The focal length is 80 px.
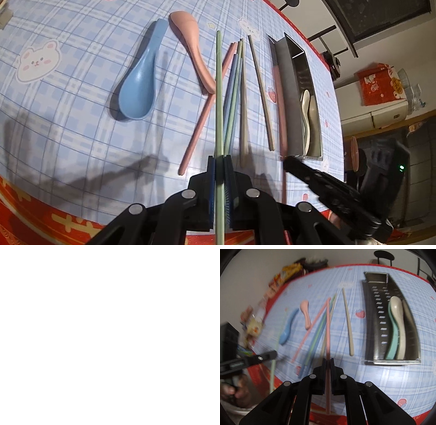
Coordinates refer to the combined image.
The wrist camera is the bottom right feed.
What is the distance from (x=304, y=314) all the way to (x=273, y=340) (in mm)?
174

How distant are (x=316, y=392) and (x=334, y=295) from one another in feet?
0.88

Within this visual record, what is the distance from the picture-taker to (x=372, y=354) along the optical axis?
0.14 metres

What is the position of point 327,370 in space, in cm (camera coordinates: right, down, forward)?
(0.0, 4.9, 12.3)

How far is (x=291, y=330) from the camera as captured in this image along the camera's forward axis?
0.26m

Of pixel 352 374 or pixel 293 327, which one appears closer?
pixel 352 374

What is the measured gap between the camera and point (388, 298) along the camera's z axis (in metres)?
0.17

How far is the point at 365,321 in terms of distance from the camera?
0.578 ft

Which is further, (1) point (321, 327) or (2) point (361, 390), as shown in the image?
(1) point (321, 327)

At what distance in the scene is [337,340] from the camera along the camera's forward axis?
185 millimetres

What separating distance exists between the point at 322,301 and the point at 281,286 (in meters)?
0.74

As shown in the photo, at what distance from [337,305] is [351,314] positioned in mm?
59

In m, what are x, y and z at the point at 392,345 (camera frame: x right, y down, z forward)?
(0.119, 0.012, 0.116)

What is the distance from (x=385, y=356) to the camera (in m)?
0.13

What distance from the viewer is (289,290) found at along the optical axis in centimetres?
45.2

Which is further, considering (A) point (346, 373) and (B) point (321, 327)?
(B) point (321, 327)

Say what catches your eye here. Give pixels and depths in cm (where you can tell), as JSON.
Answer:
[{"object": "long metal tray", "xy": [386, 322], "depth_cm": 15.4}, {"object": "single beige chopstick", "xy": [349, 325], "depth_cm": 18.5}, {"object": "pink chopstick", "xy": [327, 330], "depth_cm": 18.6}, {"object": "teal spoon", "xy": [392, 343], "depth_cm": 11.7}, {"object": "cream spoon", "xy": [399, 325]}]

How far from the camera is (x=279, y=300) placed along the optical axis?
451mm
